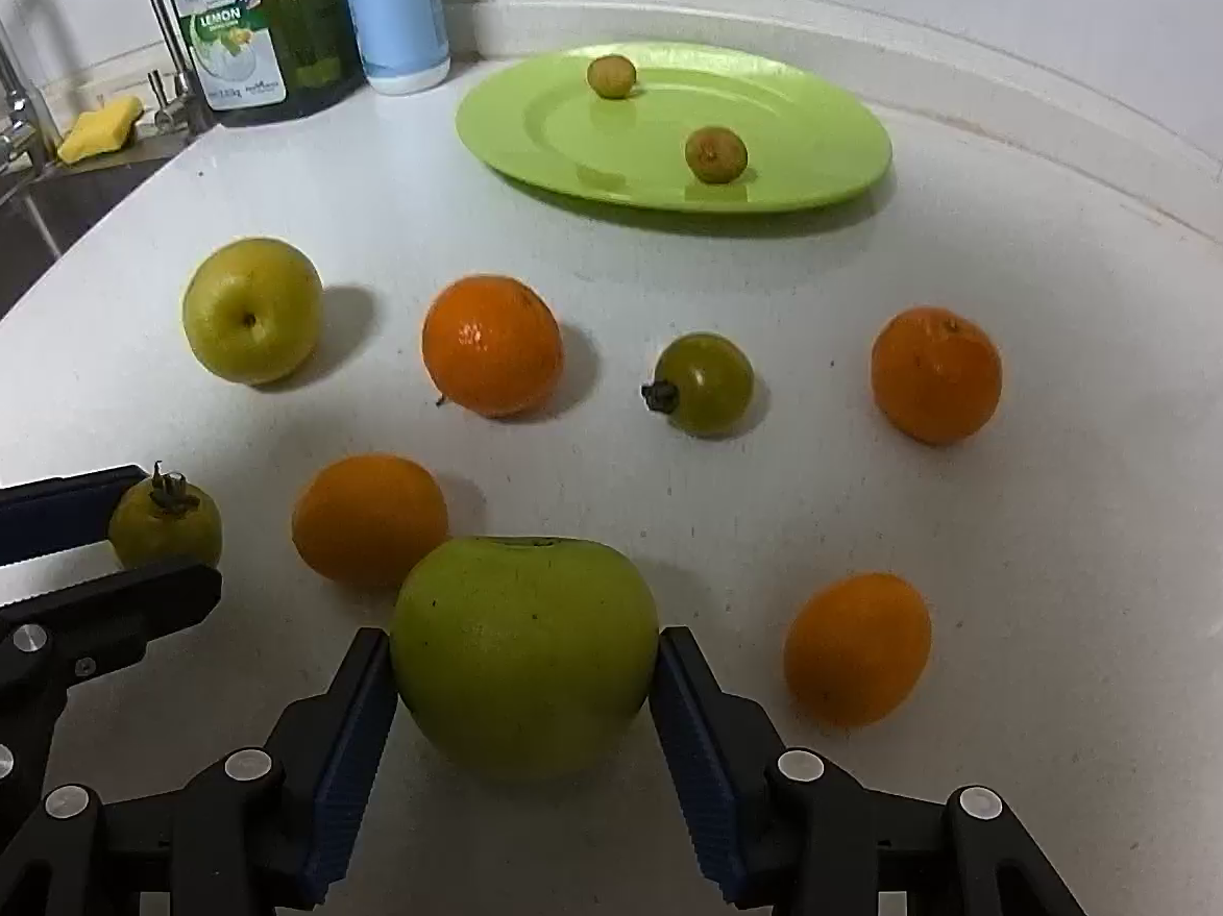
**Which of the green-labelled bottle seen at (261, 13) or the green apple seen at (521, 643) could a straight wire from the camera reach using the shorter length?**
the green apple

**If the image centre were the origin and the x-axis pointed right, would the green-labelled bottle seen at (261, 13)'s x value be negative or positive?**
negative

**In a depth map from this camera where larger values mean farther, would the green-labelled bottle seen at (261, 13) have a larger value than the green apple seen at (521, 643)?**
yes

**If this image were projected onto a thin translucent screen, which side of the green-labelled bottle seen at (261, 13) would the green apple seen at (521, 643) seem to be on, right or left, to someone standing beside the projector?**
right

